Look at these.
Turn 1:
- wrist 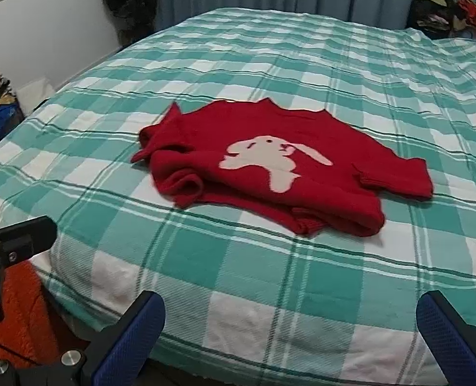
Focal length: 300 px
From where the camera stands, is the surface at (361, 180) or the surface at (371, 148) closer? surface at (361, 180)
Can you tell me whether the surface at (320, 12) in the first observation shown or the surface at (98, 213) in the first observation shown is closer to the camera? surface at (98, 213) in the first observation shown
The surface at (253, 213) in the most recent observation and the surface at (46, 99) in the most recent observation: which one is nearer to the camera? surface at (253, 213) in the most recent observation
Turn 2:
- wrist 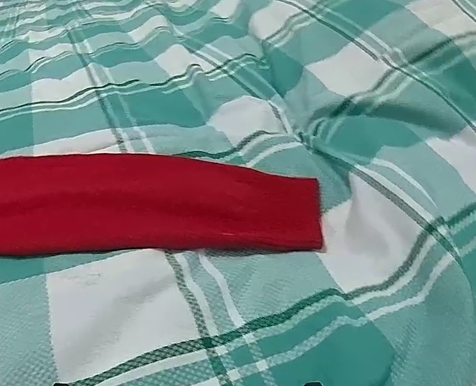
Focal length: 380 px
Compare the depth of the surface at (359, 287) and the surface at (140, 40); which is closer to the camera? surface at (359, 287)
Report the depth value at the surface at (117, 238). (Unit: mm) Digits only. 225
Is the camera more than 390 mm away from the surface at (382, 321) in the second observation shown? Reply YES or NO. NO.
